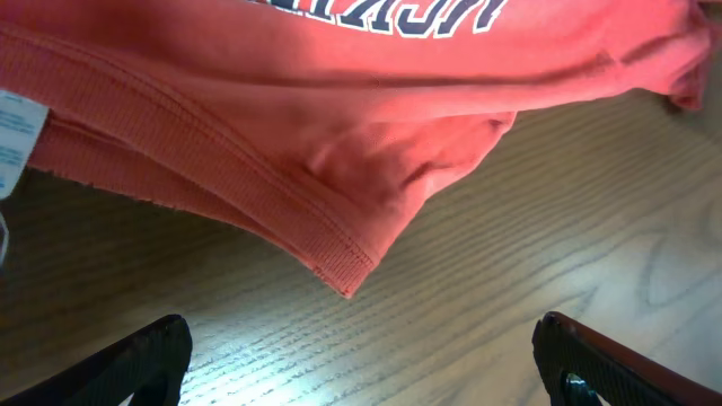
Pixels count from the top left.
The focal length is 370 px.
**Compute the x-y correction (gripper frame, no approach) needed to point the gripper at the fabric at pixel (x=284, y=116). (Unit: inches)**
1.1 in left, 1.7 in up

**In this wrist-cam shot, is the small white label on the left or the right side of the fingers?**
left

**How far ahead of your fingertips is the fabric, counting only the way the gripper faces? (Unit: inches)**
about 2.4 in

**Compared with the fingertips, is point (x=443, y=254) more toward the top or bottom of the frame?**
top

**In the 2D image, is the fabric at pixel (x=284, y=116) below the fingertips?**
no

